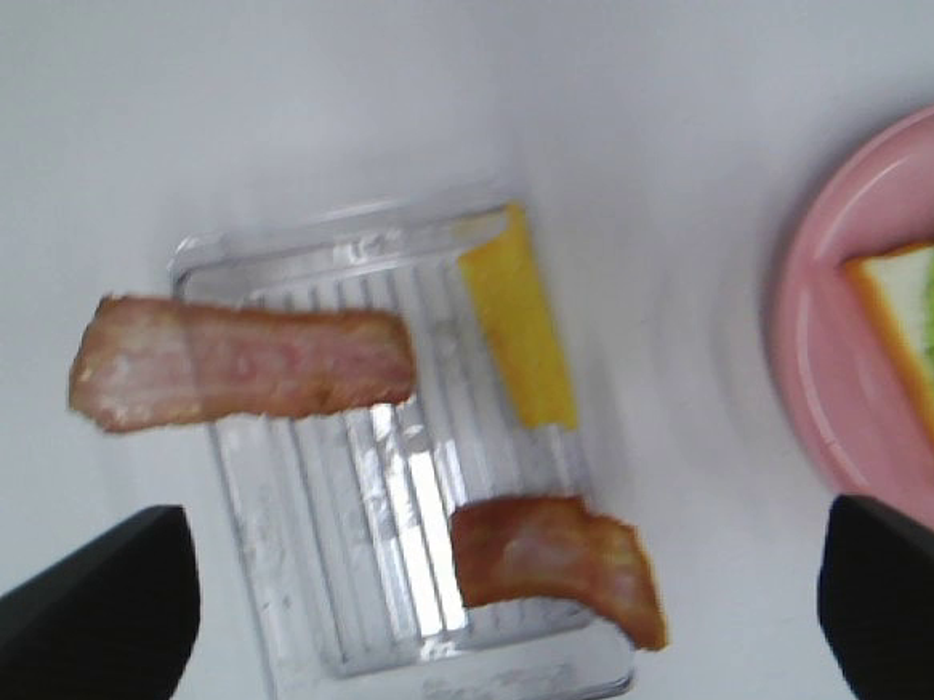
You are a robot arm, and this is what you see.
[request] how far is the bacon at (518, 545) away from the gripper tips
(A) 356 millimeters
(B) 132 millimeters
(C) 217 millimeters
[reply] C
